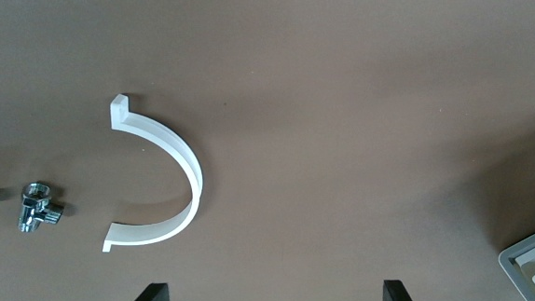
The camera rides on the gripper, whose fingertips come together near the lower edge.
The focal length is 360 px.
The axial distance from the jaws to the small metal fitting is 8.5 inches.
The side offset from the fingertips to the small metal fitting works out to 10.6 inches to the left.
